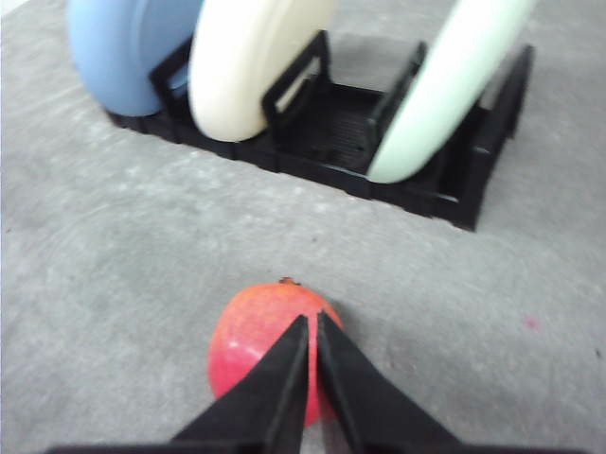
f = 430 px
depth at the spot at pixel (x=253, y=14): 10.6 inches
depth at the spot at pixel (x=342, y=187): 14.2 inches
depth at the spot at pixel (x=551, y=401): 9.4 inches
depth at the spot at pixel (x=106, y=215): 15.5 inches
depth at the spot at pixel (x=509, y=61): 16.9 inches
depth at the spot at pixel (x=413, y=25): 19.7 inches
